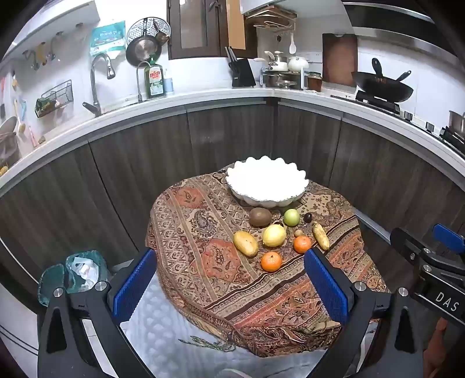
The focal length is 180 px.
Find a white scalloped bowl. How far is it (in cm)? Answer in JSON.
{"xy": [267, 183], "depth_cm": 67.1}
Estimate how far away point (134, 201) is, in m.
0.704
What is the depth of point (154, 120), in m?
0.582
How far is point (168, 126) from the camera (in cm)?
62.5
